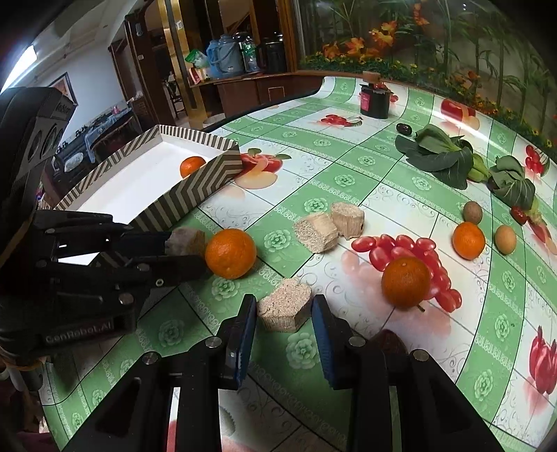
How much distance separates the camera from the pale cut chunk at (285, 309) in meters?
It's 0.110 m away.
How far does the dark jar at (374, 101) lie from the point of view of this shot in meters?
Maybe 0.293 m.
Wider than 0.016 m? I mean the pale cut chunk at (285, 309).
Yes.
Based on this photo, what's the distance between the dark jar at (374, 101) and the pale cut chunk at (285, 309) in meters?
Just about 0.385 m.
